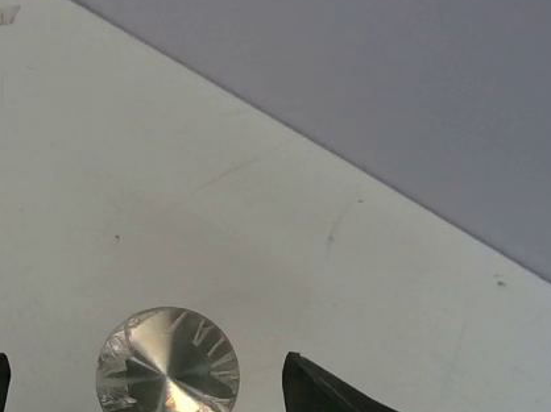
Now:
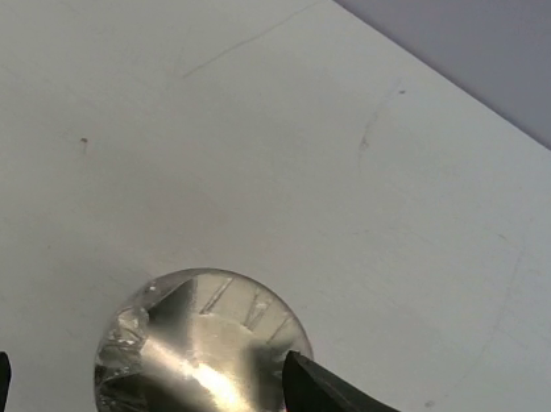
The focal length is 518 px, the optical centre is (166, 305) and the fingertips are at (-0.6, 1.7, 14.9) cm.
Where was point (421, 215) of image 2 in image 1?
[378, 292]
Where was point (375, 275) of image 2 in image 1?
[341, 340]
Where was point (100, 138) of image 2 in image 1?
[129, 236]
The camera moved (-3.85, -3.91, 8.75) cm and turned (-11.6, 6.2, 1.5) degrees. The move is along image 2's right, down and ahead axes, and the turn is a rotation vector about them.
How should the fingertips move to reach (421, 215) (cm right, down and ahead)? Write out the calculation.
In image 1: (378, 292)
Lens distortion: small
Corrected for the turn = (378, 292) rotated by (11.6, -6.2, -1.5) degrees = (318, 183)
Parallax in x = 318 - 421 = -103 px
Pixels from centre = 318 - 166 = 152 px
Depth = (focal length · move right - pixels from centre · move ahead) / parallax = (518 · (-3.85) - 152 · 8.75) / (-103) = (-1994.3 - 1330) / (-103) = -3324.3 / (-103) = 32.3 cm
Right of the camera ≈ 16.0 cm
Down from the camera ≈ -5.7 cm
Offset = (right, down, depth) - fingertips = (16.0, -5.7, 32.3) - (-0.6, 1.7, 14.9) = (16.6, -7.4, 17.4) cm
Between the fingers? no
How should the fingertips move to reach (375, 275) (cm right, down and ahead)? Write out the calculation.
In image 1: (341, 340)
Lens distortion: small
Corrected for the turn = (341, 340) rotated by (11.6, -6.2, -1.5) degrees = (281, 231)
Parallax in x = 281 - 375 = -94 px
Pixels from centre = 281 - 166 = 115 px
Depth = (focal length · move right - pixels from centre · move ahead) / parallax = (518 · (-3.85) - 115 · 8.75) / (-94) = (-1994.3 - 1006.25) / (-94) = -3000.55 / (-94) = 31.9 cm
Right of the camera = (x - centre x) · depth / focal length = (375 - 166) · 31.9 / 518 = 12.9 cm
Down from the camera = (y - centre y) · depth / focal length = (275 - 305) · 31.9 / 518 = -1.8 cm
Offset = (right, down, depth) - fingertips = (12.9, -1.8, 31.9) - (-0.6, 1.7, 14.9) = (13.5, -3.5, 17.0) cm
Between the fingers? no
